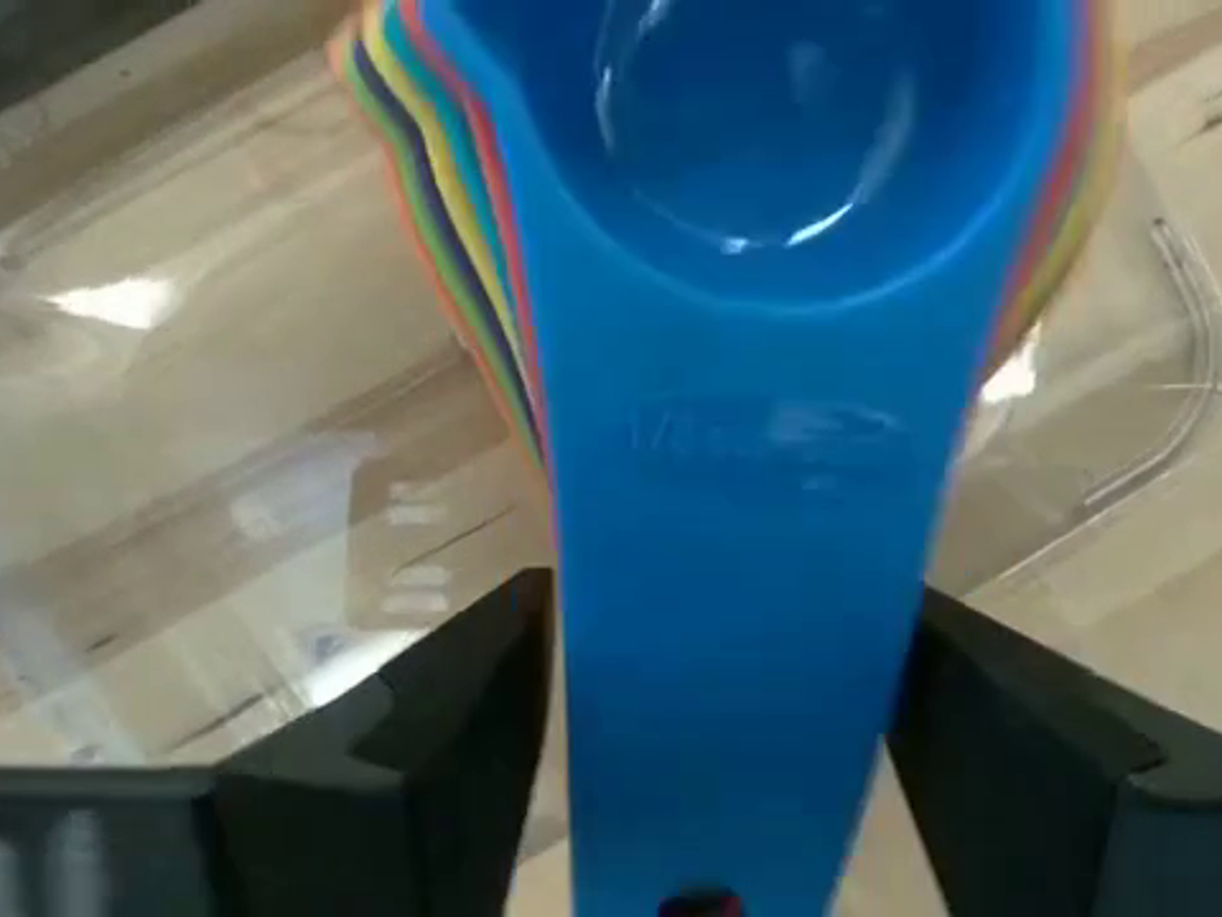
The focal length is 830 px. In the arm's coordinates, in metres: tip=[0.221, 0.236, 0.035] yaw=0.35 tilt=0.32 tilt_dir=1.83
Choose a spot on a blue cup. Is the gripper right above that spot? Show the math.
Blue cup: at (767, 154)
Spot straight below the gripper: (720, 610)
Error right in the image ~ 0.001 m
Error up in the image ~ 0.049 m
Image right, in the arm's axes = (cos(yaw), sin(yaw)) = (cos(0.35), sin(0.35)) = (0.939, 0.343)
Image up, in the arm's axes = (-sin(yaw), cos(yaw)) = (-0.343, 0.939)
Move = error right * image right + error up * image up = 0.001 * (0.939, 0.343) + 0.049 * (-0.343, 0.939) = (-0.016, 0.046) m
New position = tip + move = (0.221, 0.236) + (-0.016, 0.046) = (0.205, 0.282) m
Length of the move = sqrt((-0.016)**2 + 0.046**2) = 0.049 m
Lined up (within 0.02 m)? 0.049 >= 0.02, so no
